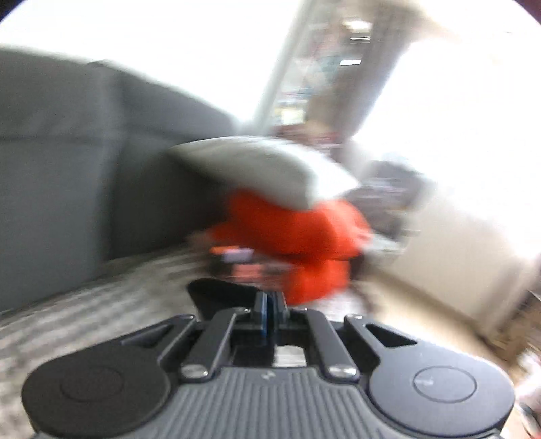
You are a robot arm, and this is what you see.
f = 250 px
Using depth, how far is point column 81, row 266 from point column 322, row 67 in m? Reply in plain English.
Just about 1.67 m.
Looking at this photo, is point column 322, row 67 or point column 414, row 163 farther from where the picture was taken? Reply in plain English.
Looks like point column 414, row 163.
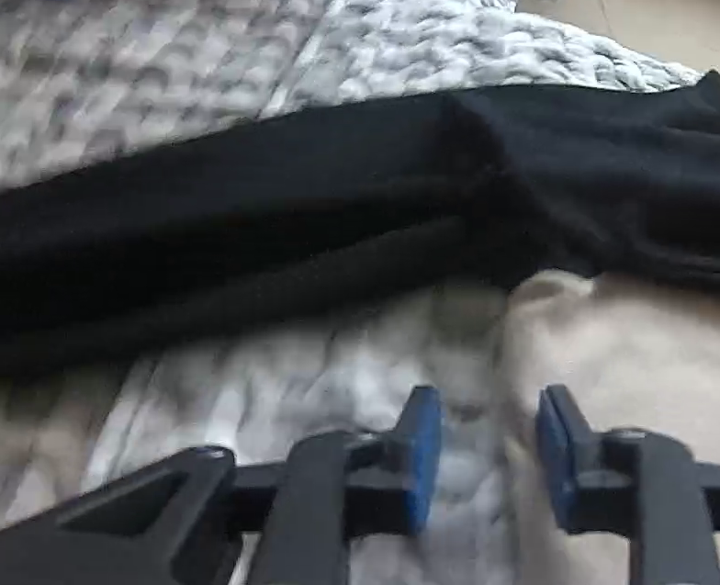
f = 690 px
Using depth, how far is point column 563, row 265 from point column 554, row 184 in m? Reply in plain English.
Just about 0.03 m.
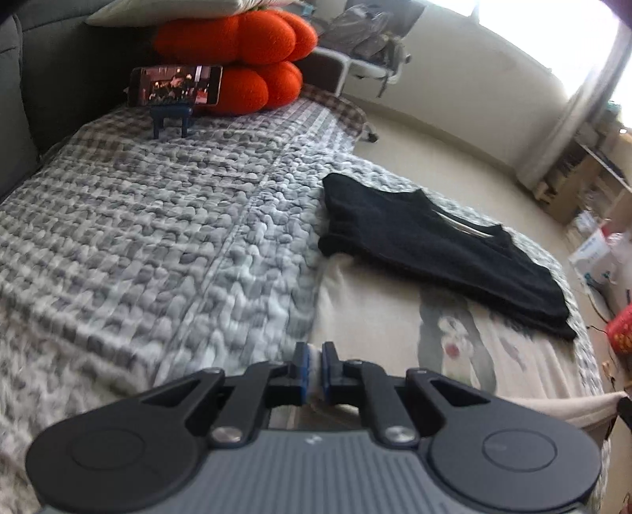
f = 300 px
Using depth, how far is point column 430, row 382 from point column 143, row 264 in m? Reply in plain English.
Just about 0.27 m.
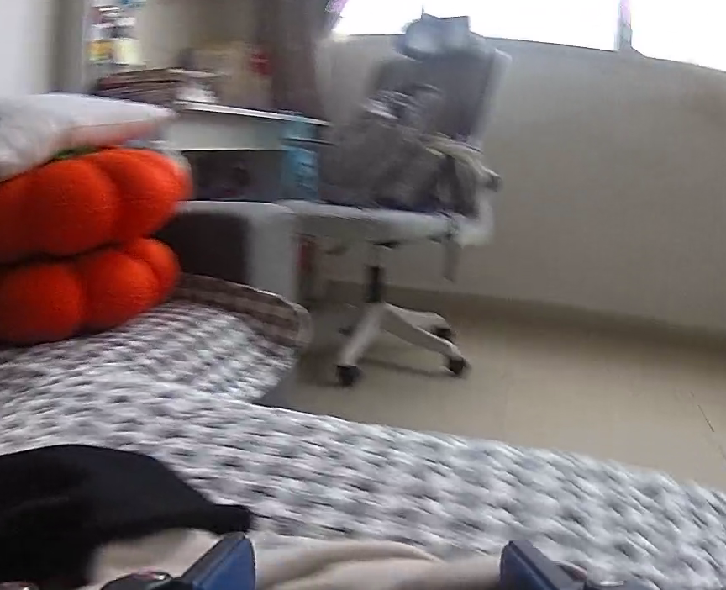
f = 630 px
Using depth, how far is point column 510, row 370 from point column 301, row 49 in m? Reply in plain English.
Just about 1.38 m.
